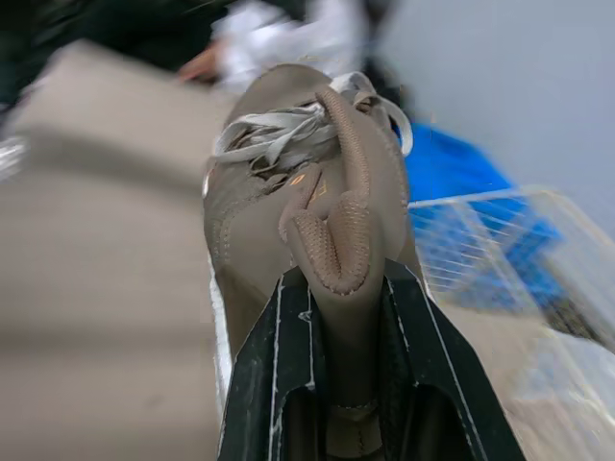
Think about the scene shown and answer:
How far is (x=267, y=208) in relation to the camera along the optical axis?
119 millimetres

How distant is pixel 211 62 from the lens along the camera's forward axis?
0.838 m

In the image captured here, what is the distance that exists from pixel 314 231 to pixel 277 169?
69 mm

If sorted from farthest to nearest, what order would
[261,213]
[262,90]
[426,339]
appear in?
[262,90] > [261,213] > [426,339]

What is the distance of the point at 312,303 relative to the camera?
2.70 inches

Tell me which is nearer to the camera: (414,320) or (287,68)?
(414,320)

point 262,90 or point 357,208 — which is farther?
point 262,90

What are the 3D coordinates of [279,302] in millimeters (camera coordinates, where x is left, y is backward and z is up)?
(5, -70, -13)

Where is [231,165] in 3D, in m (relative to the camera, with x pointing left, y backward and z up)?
(0.029, -0.144, 0.026)

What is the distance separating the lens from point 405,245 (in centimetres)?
8.9

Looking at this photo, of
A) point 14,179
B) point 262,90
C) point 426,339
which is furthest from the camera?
point 14,179

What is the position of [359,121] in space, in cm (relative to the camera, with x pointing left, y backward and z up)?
(-1.7, -11.7, 3.5)

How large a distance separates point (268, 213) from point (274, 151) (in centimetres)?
3.5

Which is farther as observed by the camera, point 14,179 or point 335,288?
point 14,179

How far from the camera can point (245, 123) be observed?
0.153 meters

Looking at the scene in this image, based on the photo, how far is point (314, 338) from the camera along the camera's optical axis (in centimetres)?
6.3

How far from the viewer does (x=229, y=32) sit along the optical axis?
0.834 meters

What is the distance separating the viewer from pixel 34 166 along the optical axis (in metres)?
0.389

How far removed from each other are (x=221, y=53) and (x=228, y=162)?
0.805 metres

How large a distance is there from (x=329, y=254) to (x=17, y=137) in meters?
0.474

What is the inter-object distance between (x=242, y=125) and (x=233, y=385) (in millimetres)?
115

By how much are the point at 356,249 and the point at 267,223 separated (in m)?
0.046

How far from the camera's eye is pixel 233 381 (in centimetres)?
6.1
